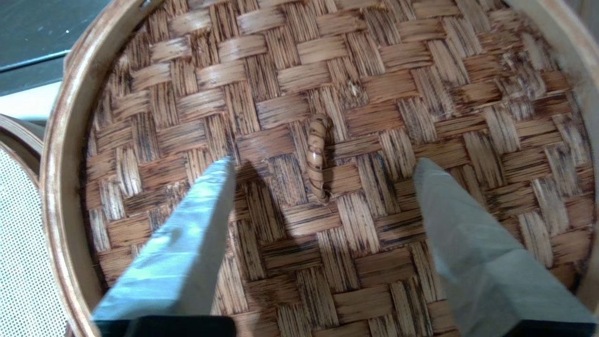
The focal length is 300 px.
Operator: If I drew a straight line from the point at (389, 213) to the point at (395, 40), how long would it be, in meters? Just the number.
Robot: 0.08
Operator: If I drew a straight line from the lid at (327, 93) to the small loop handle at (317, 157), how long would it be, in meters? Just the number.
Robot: 0.03
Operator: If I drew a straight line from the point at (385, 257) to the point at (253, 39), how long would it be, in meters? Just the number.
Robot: 0.12
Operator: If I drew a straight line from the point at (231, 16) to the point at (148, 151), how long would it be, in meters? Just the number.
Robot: 0.08
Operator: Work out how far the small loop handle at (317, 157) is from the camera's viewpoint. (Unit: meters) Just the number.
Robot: 0.14
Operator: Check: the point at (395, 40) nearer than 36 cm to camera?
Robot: Yes.
